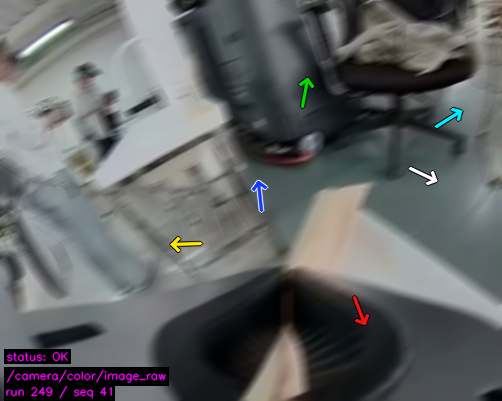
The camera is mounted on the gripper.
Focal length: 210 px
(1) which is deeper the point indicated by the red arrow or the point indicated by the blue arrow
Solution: the point indicated by the blue arrow
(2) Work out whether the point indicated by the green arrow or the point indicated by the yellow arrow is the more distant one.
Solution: the point indicated by the yellow arrow
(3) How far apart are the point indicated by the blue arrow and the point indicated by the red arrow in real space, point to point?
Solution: ~1066 millimetres
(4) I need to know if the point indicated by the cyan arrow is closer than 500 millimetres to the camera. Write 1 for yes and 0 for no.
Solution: 0
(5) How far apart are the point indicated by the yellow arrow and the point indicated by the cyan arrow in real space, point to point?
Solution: ~2217 millimetres
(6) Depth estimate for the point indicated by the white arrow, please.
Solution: ~638 millimetres
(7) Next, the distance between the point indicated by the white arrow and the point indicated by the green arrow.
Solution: ~760 millimetres
